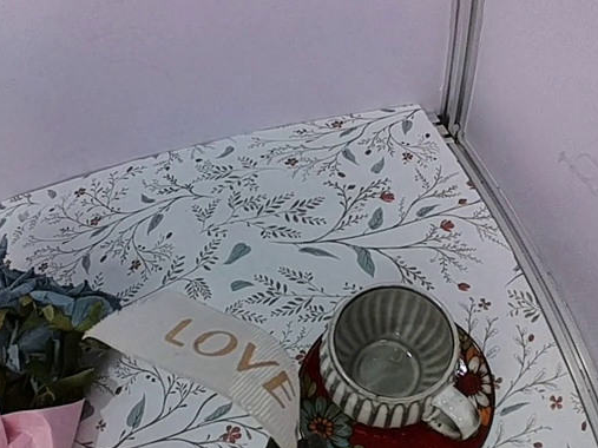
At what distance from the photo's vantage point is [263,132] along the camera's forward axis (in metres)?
0.535

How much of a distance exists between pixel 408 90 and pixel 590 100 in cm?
27.3

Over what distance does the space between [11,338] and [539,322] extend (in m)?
0.478

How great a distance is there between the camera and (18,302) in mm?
282

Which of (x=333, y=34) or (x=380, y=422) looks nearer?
(x=380, y=422)

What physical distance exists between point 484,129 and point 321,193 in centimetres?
25.1

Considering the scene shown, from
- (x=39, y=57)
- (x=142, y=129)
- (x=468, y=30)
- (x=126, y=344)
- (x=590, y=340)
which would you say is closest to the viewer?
(x=126, y=344)

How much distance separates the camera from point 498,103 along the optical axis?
0.449 metres

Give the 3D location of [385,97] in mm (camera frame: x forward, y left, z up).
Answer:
(530, -119, 176)

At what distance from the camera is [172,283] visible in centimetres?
39.4

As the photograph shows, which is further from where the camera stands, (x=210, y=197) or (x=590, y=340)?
(x=210, y=197)

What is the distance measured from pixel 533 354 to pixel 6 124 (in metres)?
0.668

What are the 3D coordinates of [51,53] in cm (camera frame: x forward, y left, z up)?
(38.5, 29.2, 20.6)

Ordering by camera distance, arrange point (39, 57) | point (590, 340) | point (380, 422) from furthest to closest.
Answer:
point (39, 57) > point (590, 340) > point (380, 422)

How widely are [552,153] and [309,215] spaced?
0.903 feet

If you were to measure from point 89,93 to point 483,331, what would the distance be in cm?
51.2

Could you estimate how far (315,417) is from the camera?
0.934 feet

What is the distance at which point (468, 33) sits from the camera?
0.442 metres

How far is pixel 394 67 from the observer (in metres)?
0.496

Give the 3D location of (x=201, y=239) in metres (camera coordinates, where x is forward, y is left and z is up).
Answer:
(0.427, 0.106, -0.017)

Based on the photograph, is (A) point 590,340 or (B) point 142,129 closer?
(A) point 590,340

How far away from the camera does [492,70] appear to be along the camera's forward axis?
44.0cm

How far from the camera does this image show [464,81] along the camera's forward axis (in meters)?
0.497
